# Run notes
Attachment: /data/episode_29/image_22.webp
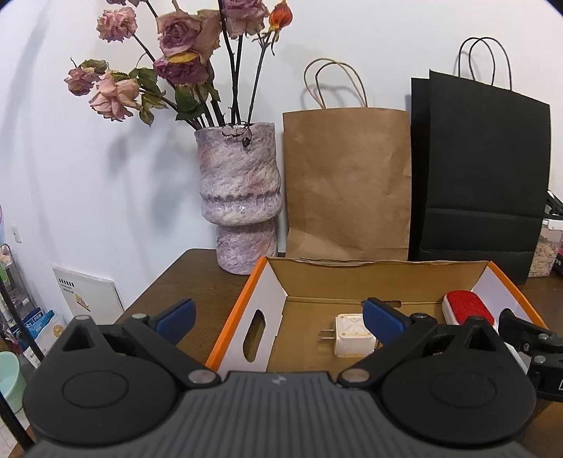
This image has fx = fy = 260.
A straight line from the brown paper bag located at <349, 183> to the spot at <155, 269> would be 52.4 cm long.
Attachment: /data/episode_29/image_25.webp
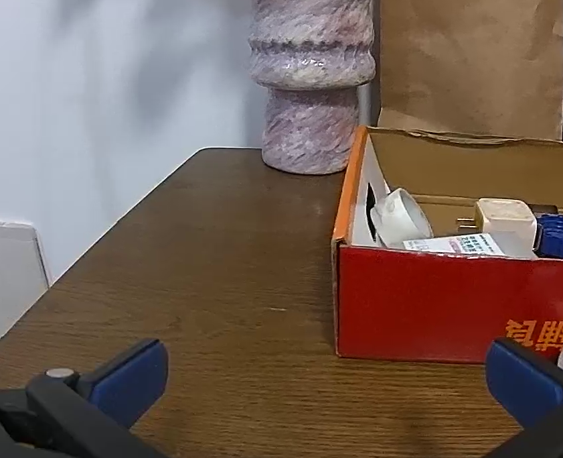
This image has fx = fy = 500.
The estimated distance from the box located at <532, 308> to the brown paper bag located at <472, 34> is 34.7 cm.
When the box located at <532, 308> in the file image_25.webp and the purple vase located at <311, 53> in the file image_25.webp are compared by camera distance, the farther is the purple vase.
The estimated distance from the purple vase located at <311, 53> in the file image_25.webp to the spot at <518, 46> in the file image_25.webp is 21.6 cm.
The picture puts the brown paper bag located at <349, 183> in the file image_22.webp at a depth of 38.3 cm.
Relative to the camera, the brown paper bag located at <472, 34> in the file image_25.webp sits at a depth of 46.1 cm.
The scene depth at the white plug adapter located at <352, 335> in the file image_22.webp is 24.9 cm.
